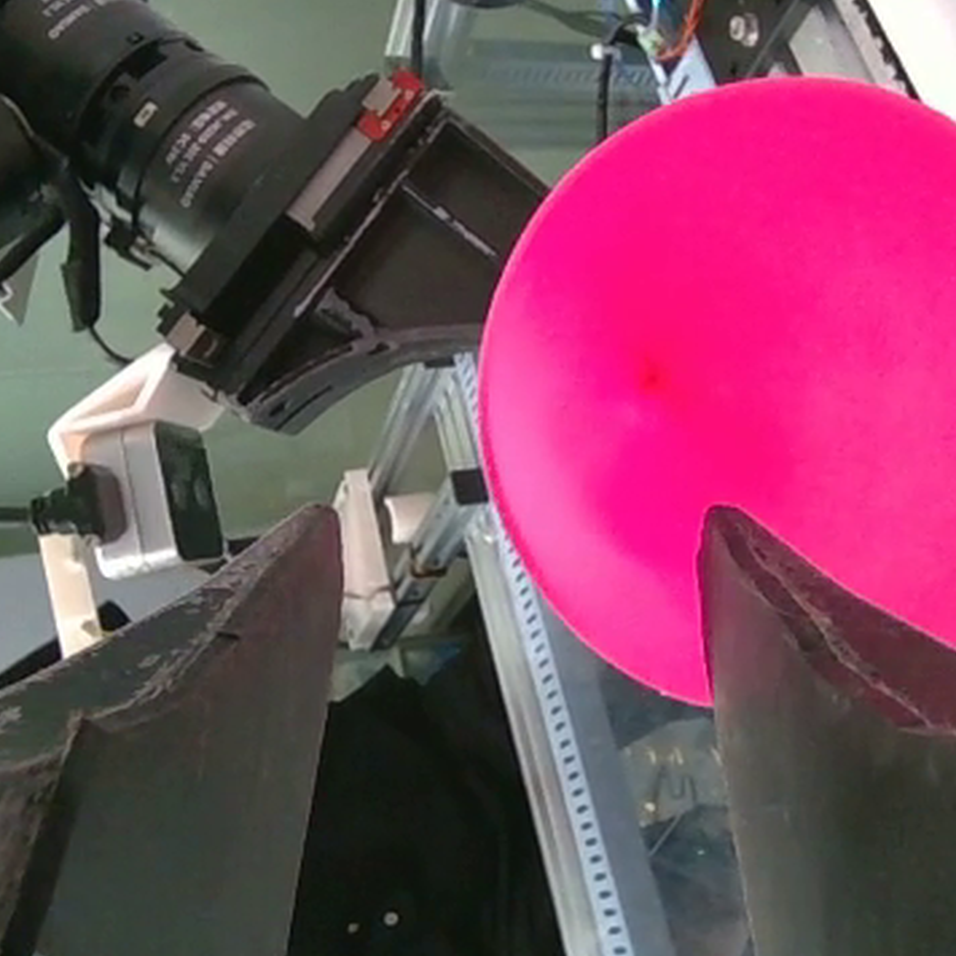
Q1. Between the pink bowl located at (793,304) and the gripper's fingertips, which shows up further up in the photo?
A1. the pink bowl located at (793,304)

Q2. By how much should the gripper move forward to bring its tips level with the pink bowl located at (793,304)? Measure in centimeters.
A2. 2.8 cm

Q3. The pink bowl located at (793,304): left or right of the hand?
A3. right

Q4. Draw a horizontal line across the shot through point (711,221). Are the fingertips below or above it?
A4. below

